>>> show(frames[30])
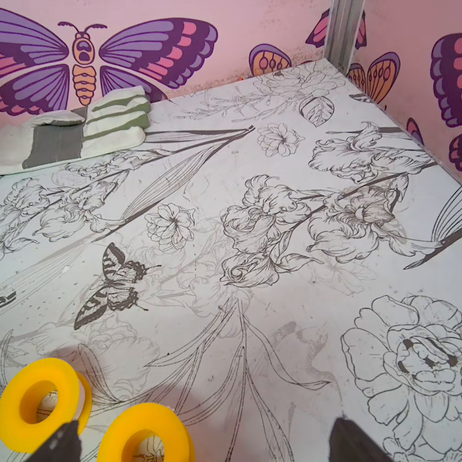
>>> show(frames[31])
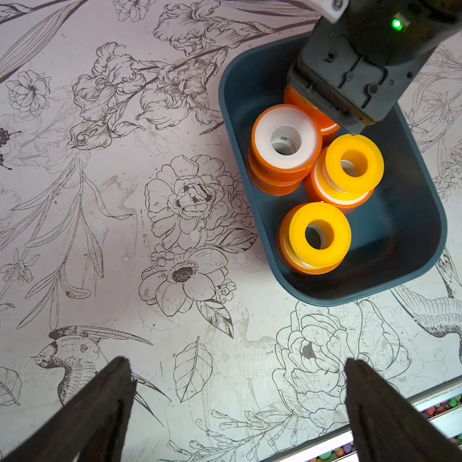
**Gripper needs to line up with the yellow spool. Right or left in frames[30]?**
Left.

